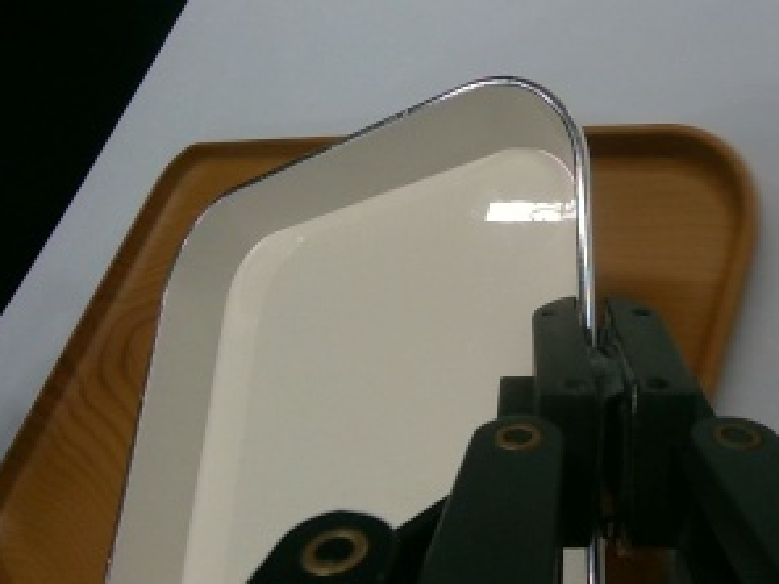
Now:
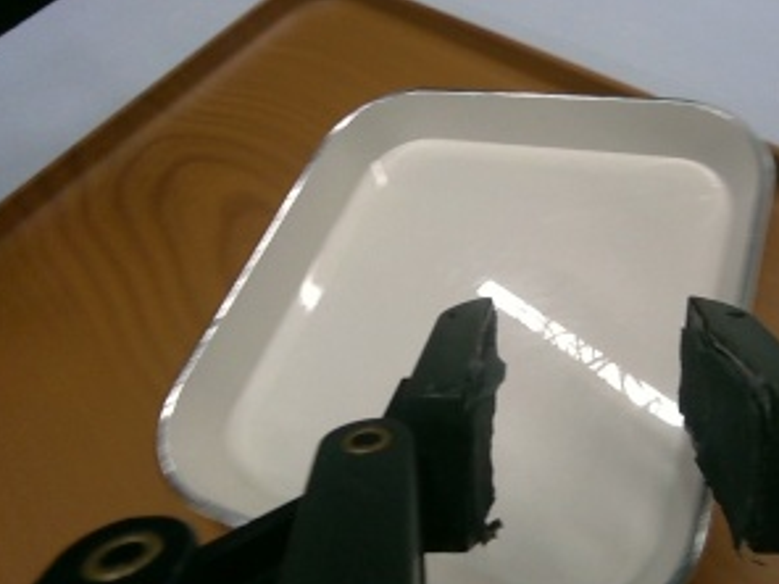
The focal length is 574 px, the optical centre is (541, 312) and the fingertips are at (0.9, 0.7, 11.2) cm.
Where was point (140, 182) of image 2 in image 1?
[112, 359]
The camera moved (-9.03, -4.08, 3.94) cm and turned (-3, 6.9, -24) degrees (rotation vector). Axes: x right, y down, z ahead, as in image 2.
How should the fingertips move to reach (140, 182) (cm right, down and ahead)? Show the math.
Match in image 1: (112, 359)
Lens distortion: small
With the camera's turn undone = (112, 359) rotated by (3, -6.9, 24) degrees = (19, 119)
Shift in x = 19 - 140 = -121 px
Pixels from centre = 19 - 541 = -522 px
Depth = (focal length × move right - pixels from centre × move ahead) / shift = (574 × (-9.03) - (-522) × 3.94) / (-121) = (-5183.22 - (-2056.68)) / (-121) = -3126.54 / (-121) = 25.8 cm
Right of the camera ≈ -18.2 cm
Down from the camera ≈ -5.9 cm
Offset = (right, down, depth) - fingertips = (-18.2, -5.9, 25.8) - (0.9, 0.7, 11.2) = (-19.1, -6.6, 14.6) cm
Is that point where the fingertips would close? no
